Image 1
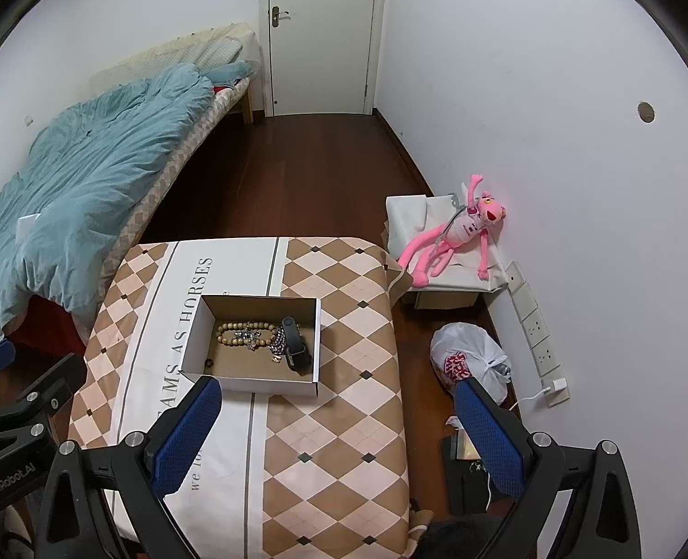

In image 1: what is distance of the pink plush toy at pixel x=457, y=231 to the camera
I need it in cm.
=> about 86.8 centimeters
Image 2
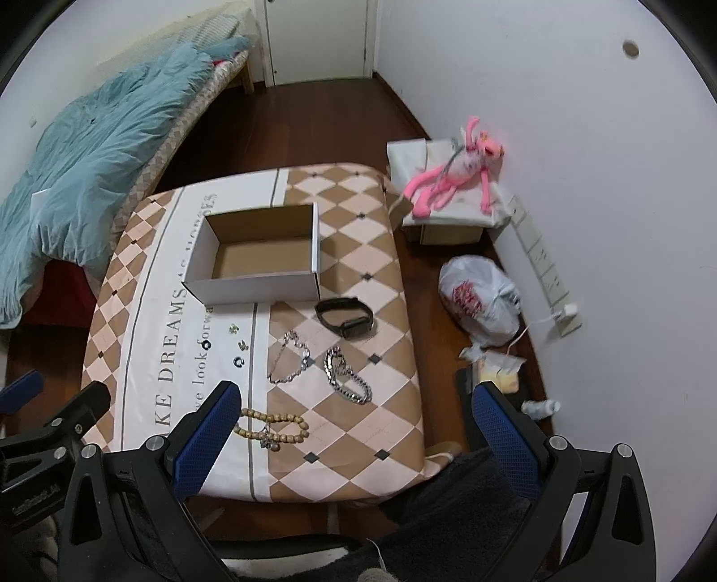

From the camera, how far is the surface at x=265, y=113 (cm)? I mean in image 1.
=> about 209.5 centimeters
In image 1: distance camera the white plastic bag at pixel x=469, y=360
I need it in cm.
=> about 69.0 centimeters
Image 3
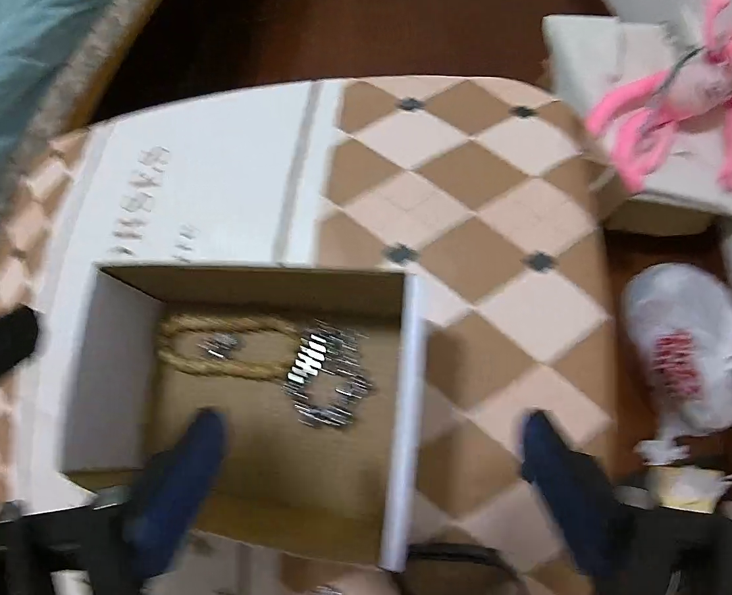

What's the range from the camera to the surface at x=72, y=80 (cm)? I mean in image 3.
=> about 43.4 centimeters
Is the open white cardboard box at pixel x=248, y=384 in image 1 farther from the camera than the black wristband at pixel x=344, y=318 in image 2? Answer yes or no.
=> no
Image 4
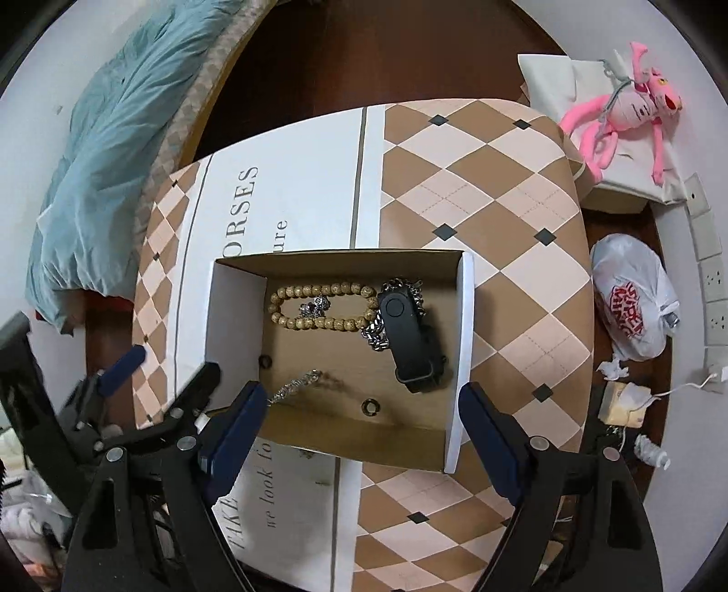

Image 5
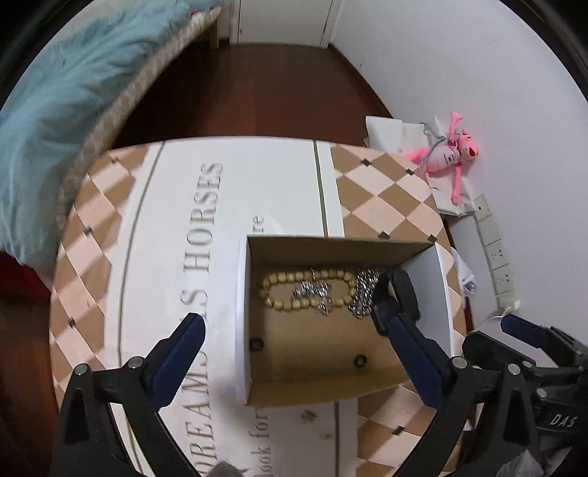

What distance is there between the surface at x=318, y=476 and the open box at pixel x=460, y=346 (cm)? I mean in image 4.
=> about 18.3 centimeters
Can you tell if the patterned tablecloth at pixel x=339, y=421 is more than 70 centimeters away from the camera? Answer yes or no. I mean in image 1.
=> no
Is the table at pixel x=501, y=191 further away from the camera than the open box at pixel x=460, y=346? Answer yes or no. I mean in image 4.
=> yes
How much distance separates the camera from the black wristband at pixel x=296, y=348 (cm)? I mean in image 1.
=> about 35.8 centimeters
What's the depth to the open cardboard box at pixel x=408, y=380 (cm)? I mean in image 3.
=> about 14.8 centimeters
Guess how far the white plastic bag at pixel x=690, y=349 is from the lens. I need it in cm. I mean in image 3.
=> about 42.9 centimeters
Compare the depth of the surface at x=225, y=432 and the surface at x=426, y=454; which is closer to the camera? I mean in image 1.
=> the surface at x=225, y=432
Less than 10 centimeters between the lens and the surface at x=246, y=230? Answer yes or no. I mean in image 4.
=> no
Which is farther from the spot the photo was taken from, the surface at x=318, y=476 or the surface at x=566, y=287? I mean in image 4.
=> the surface at x=318, y=476
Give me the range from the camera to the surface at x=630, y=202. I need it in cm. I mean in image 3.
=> about 51.7 centimeters
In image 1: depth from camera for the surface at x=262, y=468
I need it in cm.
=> about 29.6 centimeters
